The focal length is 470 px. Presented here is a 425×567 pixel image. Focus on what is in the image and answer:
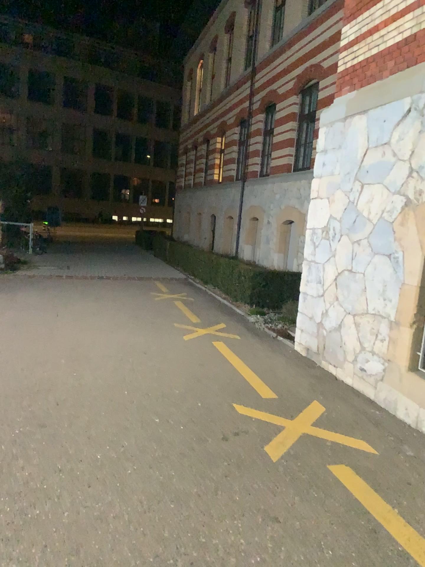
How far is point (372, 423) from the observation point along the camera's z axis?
12.5 feet

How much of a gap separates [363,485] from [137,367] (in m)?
2.66

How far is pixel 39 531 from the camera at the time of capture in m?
2.33

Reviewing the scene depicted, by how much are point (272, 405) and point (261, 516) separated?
163 cm

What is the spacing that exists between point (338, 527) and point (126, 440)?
1.53 metres

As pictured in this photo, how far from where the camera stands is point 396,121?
4184mm

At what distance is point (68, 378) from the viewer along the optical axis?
4.45 metres

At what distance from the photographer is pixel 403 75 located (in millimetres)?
4277

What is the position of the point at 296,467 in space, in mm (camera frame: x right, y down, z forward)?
(553, 1236, 3064)

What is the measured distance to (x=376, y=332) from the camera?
439 centimetres

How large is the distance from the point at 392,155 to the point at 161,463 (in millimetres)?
3218

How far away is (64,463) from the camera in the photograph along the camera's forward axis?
118 inches

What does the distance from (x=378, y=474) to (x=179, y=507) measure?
1.32m

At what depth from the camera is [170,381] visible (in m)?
4.57

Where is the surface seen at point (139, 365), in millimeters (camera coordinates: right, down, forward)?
(-763, 932, 4980)

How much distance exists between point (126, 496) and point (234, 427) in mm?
1150

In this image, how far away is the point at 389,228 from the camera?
165 inches

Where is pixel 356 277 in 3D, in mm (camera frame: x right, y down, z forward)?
(1459, -4, 4746)
